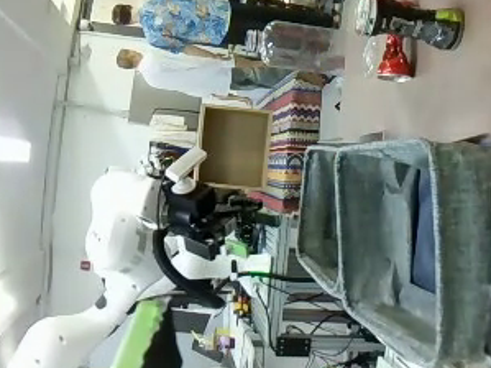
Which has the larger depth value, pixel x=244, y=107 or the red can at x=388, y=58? Pixel x=244, y=107.
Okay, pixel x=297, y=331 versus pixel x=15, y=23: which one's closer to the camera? Pixel x=297, y=331.
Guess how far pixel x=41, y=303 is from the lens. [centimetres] 566 cm.
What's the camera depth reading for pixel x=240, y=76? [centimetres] 473 cm.
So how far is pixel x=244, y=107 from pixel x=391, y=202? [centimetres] 212 cm.
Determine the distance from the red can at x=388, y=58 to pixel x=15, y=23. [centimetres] 401 cm.
